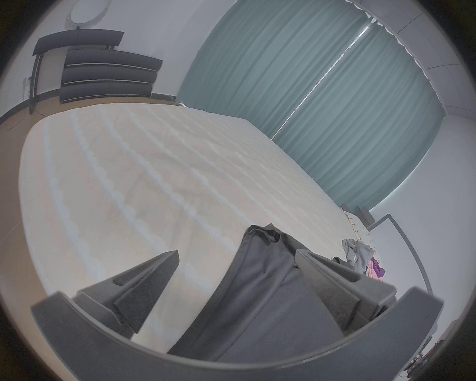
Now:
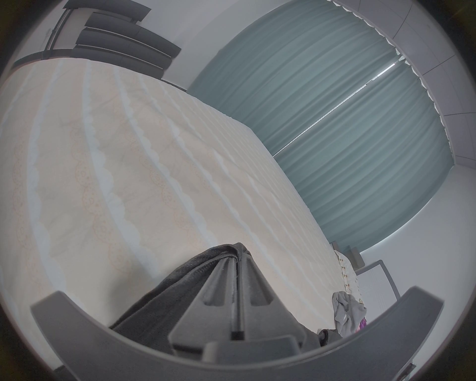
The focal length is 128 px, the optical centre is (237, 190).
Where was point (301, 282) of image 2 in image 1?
[309, 224]
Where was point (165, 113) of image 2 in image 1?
[199, 135]
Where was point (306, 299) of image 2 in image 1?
[315, 235]
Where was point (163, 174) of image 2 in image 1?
[222, 173]
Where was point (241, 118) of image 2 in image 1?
[235, 110]
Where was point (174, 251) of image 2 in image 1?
[242, 204]
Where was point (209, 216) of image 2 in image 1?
[248, 188]
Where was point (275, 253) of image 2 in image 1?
[287, 206]
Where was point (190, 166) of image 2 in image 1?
[229, 165]
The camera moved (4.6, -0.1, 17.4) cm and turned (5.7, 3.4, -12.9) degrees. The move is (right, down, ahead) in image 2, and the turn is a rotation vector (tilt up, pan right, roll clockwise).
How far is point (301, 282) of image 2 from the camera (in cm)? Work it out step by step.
In image 1: (309, 224)
Lens distortion: too large to triangulate
Depth ≈ 25.4 cm
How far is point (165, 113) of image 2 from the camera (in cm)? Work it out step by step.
In image 1: (199, 135)
Lens distortion: too large to triangulate
Depth ≈ 23.3 cm
